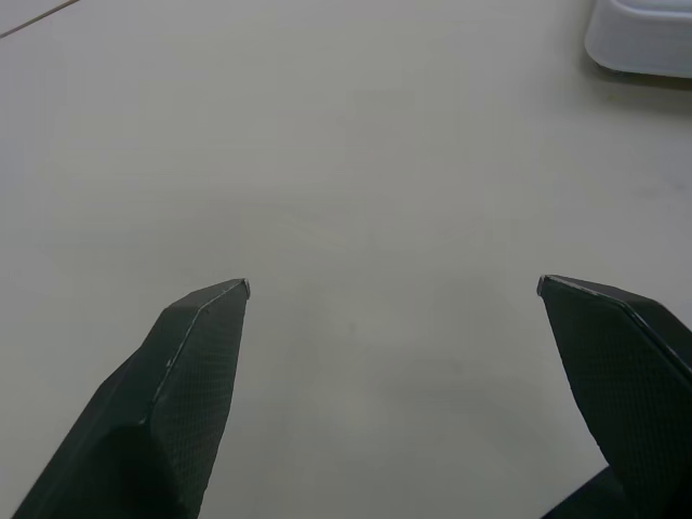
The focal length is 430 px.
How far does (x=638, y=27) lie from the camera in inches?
5.82

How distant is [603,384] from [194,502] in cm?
7.2

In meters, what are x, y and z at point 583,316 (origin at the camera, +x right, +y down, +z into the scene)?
(0.046, 0.011, 0.082)

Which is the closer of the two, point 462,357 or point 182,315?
point 182,315

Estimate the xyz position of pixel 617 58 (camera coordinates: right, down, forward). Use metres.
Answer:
(0.103, -0.077, 0.159)

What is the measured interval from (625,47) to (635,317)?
13.5cm

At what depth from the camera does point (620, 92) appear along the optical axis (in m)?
0.17

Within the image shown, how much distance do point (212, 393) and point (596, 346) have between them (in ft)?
0.23

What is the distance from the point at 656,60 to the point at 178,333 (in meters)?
0.18

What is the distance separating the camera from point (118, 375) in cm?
6.1

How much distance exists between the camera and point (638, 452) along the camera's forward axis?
2.62 inches

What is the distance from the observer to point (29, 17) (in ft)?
0.83

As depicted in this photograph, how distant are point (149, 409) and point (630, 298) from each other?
78 mm

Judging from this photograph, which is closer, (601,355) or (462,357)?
(601,355)

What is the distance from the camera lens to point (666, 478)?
0.202 feet

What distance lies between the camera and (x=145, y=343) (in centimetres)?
6.5

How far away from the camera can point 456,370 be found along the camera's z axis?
0.11 metres

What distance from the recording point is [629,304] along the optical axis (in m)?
0.07

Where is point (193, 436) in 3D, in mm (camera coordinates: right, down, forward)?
(-24, 27, 66)
